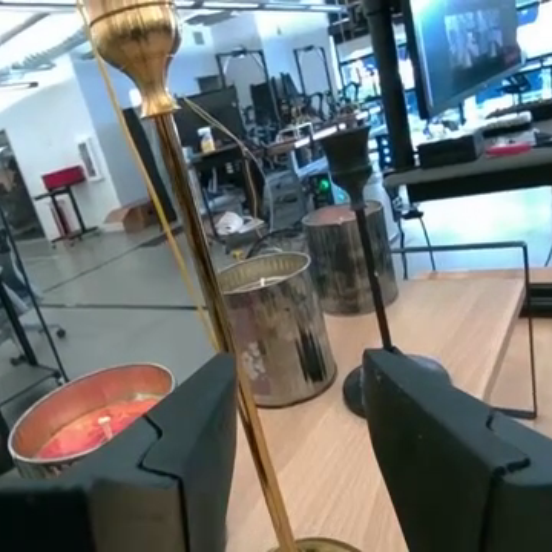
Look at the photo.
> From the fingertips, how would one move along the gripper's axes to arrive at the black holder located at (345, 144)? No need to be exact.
Right 42 millimeters, up 33 millimeters, forward 185 millimeters
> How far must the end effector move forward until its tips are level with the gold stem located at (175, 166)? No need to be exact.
51 millimeters
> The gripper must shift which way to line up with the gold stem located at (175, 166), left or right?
Left
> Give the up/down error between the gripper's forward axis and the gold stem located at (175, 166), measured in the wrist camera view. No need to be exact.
Up 37 millimeters
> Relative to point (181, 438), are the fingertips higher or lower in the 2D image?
Higher
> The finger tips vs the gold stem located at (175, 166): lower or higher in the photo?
Lower
